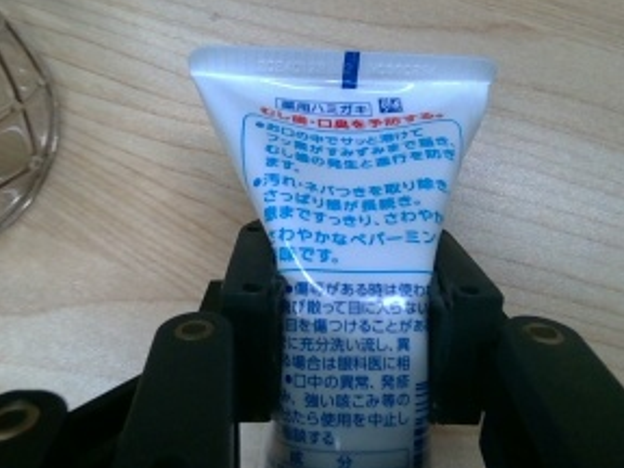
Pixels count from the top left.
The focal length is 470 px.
From the camera's point of view, which is nearer: pixel 486,191 or pixel 304,96?

pixel 304,96

how far apart pixel 113,362 and the white toothpaste tube @ 343,176
[cm] Number only.

7.8

Looking at this photo, what's the depth of pixel 469,241 (cm)? Number only.

11.7

